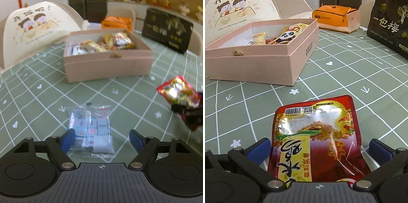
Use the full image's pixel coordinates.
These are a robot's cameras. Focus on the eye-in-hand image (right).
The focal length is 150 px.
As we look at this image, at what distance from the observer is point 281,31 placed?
1.202ft

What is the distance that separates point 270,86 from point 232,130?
3.79 inches

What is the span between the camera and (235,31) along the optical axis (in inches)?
12.67

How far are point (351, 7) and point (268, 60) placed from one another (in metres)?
1.57

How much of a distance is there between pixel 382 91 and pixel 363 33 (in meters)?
0.33

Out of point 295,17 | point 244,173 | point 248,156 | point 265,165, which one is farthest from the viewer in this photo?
point 295,17

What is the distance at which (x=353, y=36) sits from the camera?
413 mm

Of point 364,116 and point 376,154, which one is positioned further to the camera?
point 364,116

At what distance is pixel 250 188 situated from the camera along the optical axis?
0.05m

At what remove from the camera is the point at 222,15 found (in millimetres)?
442

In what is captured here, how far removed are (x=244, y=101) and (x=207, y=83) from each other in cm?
13.2

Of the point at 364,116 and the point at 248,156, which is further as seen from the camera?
the point at 364,116

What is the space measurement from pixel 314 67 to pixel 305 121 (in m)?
0.16

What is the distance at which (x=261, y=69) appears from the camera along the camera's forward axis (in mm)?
226

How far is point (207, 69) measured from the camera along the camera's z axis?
0.846ft

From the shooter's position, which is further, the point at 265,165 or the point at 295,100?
the point at 295,100

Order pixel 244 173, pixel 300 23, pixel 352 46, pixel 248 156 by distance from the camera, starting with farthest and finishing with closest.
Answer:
pixel 352 46
pixel 300 23
pixel 248 156
pixel 244 173

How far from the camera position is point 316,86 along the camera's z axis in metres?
0.23

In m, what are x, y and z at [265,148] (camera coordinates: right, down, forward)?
(-0.035, 0.039, 0.119)

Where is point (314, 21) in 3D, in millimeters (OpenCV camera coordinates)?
(15, -178, 303)

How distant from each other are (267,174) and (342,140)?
75mm

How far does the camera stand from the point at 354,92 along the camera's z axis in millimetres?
215

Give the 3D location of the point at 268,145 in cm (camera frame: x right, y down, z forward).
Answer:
(-3.4, 3.8, 12.6)
